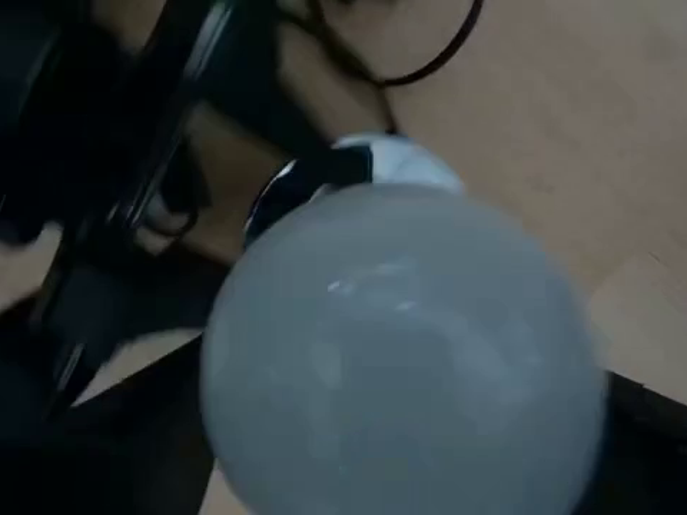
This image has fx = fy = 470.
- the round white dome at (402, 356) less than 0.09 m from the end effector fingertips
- yes
